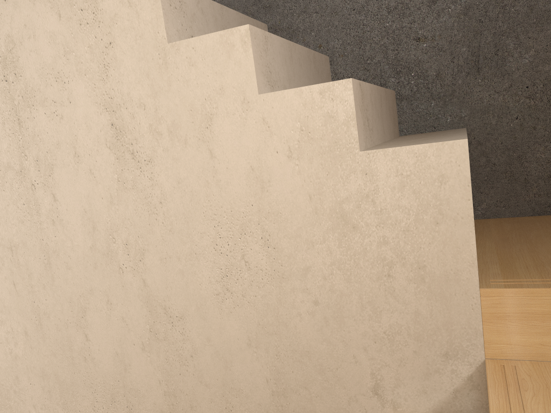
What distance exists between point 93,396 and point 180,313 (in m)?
0.53

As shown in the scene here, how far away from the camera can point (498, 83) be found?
176 centimetres

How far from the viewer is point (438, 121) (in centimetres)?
186

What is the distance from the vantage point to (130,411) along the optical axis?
1.64 metres

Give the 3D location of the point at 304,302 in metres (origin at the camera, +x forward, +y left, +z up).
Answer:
(1.32, -0.08, -0.27)

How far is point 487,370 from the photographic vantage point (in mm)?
1116

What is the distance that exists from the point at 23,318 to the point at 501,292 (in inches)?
62.7

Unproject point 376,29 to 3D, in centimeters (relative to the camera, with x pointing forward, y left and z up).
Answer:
(188, -40, 70)

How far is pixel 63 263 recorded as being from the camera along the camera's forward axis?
162 centimetres

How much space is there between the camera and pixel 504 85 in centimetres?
175

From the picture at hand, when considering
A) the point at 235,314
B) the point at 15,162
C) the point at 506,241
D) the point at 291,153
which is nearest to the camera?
the point at 291,153

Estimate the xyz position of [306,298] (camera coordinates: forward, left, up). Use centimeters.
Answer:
(132, -9, -25)

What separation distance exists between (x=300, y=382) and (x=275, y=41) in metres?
1.00

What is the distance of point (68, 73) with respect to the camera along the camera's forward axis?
147cm

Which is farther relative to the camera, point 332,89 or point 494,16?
point 494,16

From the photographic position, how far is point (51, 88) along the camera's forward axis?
150 cm

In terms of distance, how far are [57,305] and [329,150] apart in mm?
1118

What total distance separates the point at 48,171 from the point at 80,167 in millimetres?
139

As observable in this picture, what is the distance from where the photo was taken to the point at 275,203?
1.30 meters

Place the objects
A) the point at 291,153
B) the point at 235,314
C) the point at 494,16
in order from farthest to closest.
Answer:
the point at 494,16
the point at 235,314
the point at 291,153

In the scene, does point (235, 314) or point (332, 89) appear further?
point (235, 314)

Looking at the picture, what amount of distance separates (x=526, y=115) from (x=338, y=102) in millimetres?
947

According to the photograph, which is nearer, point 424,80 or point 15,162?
point 15,162
